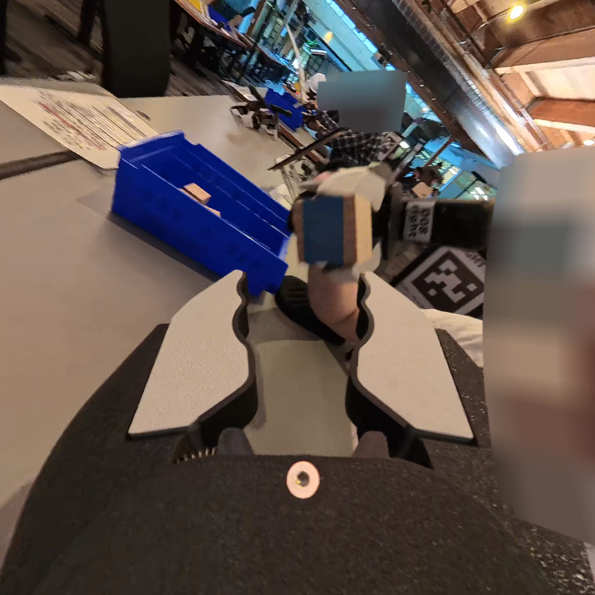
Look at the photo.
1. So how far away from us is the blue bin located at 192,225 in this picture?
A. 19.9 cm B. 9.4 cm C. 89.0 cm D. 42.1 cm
D
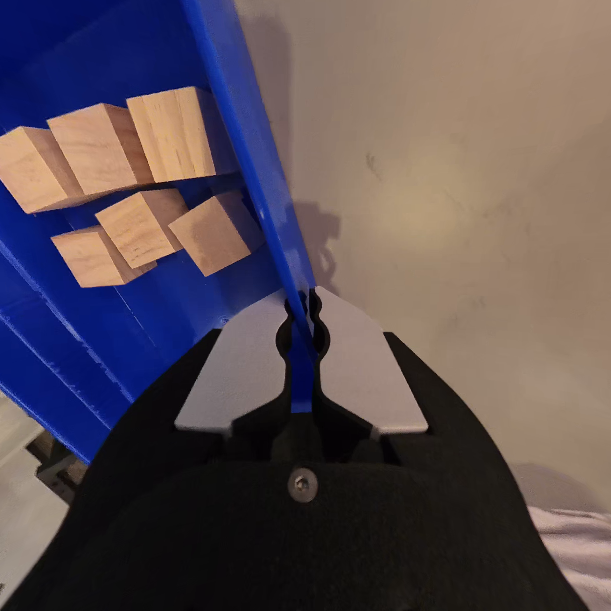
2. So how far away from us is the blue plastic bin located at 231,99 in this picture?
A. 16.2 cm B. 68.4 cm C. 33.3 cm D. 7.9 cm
D
